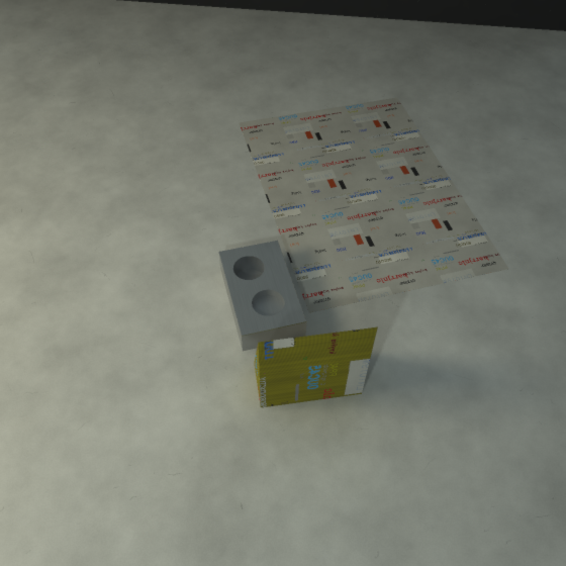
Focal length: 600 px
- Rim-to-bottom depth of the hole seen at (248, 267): 0.7 inches
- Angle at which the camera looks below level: 52°
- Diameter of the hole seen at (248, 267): 1.2 inches
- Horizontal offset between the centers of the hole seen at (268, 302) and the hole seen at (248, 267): 1.8 inches
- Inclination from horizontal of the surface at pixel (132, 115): 0°
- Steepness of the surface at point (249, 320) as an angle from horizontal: 0°
